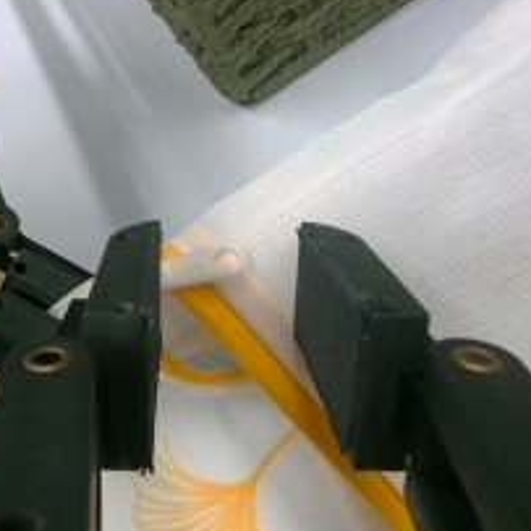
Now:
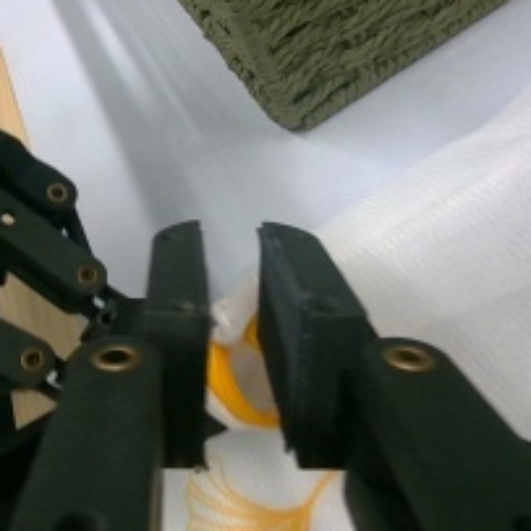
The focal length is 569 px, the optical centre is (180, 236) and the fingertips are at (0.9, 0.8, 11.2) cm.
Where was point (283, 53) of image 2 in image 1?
[229, 23]
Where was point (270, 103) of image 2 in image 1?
[218, 76]
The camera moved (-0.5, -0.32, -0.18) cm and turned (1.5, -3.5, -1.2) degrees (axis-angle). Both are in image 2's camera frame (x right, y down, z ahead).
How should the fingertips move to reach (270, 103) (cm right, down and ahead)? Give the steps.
Match in image 1: (218, 76)
Lens distortion: small
With the camera's turn undone = (218, 76) rotated by (-1.5, 3.5, 1.2) degrees = (256, 92)
Disparity in x = 256 - 270 = -14 px
Pixels from centre = 256 - 180 = 76 px
Depth = (focal length · move right - pixels from centre · move ahead) / disparity = (569 · (-0.5) - 76 · (-0.18)) / (-14) = (-284.5 - (-13.68)) / (-14) = -270.82 / (-14) = 19.3 cm
Right of the camera = (x - centre x) · depth / focal length = (270 - 180) · 19.3 / 569 = 3.1 cm
Down from the camera = (y - centre y) · depth / focal length = (103 - 236) · 19.3 / 569 = -4.5 cm
Offset = (right, down, depth) - fingertips = (3.1, -4.5, 19.3) - (0.9, 0.8, 11.2) = (2.2, -5.3, 8.1) cm
Would closing now pinch that exact spot? no
